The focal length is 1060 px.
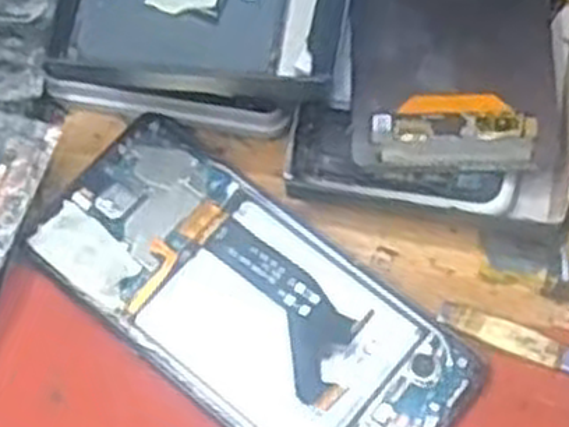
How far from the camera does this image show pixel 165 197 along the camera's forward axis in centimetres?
39.3

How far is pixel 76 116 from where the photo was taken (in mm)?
422

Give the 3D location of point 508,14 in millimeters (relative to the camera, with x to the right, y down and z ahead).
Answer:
(82, -73, 389)

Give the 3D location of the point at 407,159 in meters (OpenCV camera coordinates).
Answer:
(0.043, -0.019, 0.370)

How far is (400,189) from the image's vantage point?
372 mm

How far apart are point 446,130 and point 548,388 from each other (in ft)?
0.315

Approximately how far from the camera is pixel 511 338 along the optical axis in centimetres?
37.1

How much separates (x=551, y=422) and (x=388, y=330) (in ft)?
0.206

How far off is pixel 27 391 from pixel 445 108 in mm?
179

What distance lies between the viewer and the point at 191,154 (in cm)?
40.2

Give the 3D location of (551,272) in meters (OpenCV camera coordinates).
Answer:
(0.097, 0.022, 0.386)

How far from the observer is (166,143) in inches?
15.90

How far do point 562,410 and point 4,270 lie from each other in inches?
7.87

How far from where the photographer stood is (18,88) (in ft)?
1.330

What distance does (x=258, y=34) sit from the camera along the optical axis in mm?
363

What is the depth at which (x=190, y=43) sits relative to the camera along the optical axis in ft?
1.194

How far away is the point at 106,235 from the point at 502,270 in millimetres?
146

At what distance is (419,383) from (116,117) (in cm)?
15.9
